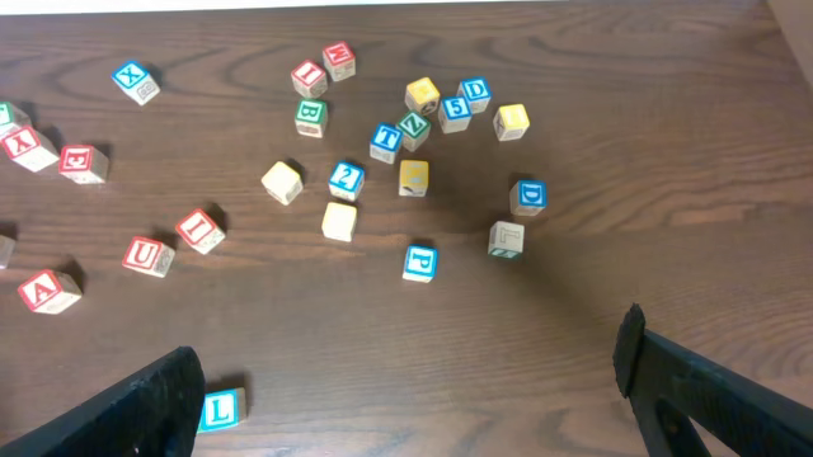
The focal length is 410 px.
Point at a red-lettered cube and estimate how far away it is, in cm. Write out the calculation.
Position in the image: (48, 291)
Opposite edges: (37, 274), (62, 310)
Apparent size = √((62 − 37)² + (310 − 274)²) = 44 px
Actual size ≈ 4.0 cm
Depth = focal length × actual size / apparent size = 410 × 4.0 / 44 = 37.3 cm
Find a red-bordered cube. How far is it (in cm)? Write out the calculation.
Position in the image: (147, 258)
Opposite edges: (144, 272), (154, 240)
Apparent size = √((154 − 144)² + (272 − 240)²) = 34 px
Actual size ≈ 3.2 cm
Depth = focal length × actual size / apparent size = 410 × 3.2 / 34 = 38.6 cm
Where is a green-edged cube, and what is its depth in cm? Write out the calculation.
Position in the image: (311, 109)
Opposite edges: (308, 134), (314, 99)
Apparent size = √((314 − 308)² + (134 − 99)²) = 36 px
Actual size ≈ 4.0 cm
Depth = focal length × actual size / apparent size = 410 × 4.0 / 36 = 45.6 cm
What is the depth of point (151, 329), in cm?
40.9
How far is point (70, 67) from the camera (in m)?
0.492
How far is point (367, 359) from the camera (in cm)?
41.7
